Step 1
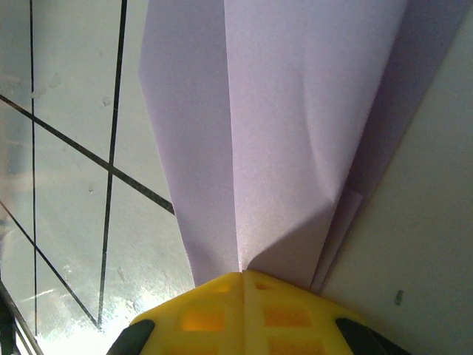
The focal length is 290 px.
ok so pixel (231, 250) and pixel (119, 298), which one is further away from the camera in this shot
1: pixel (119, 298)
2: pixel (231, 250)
1: pixel (119, 298)
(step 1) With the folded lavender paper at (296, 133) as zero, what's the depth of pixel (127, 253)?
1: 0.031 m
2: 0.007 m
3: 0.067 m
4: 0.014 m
3: 0.067 m
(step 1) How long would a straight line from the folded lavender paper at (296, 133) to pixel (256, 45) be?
0.025 m
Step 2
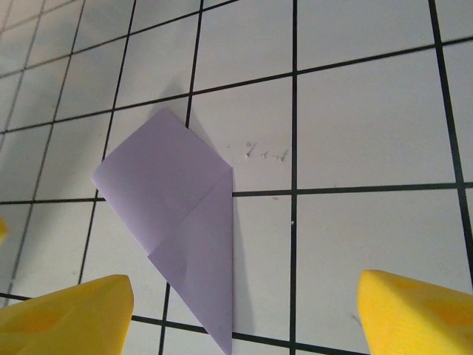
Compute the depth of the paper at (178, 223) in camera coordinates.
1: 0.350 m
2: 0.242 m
2: 0.242 m
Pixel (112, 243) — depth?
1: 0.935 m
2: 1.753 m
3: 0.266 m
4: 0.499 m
3: 0.266 m
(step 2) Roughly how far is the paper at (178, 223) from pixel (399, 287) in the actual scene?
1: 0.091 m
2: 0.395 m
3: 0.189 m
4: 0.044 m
3: 0.189 m
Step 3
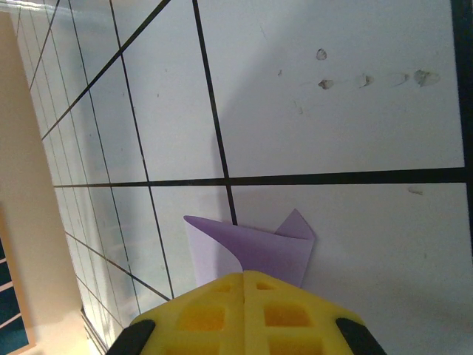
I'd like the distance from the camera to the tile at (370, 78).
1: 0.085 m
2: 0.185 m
1: 0.085 m
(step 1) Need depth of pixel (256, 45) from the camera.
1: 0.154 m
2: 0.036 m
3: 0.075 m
3: 0.075 m
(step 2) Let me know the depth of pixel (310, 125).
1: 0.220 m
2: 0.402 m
1: 0.220 m
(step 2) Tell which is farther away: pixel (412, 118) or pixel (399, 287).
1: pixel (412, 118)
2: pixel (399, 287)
1: pixel (412, 118)
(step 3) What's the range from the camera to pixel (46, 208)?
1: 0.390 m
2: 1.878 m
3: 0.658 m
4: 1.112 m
3: 0.658 m
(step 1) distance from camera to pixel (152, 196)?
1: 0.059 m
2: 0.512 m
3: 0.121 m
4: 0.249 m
3: 0.121 m
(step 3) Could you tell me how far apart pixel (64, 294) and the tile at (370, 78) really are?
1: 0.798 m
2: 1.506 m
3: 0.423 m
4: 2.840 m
1: 0.798 m
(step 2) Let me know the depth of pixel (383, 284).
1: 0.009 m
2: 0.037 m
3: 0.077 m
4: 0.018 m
3: 0.077 m
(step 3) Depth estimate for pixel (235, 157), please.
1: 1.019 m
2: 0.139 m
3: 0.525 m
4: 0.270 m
2: 0.139 m
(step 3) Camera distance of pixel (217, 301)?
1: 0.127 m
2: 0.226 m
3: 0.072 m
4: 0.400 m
3: 0.072 m
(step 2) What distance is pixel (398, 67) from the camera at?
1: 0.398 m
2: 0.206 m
2: 0.206 m
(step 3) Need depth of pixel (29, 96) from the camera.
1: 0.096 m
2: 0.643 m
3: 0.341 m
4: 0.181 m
2: 0.643 m
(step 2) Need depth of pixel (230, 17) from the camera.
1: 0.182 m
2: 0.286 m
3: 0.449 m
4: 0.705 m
2: 0.286 m
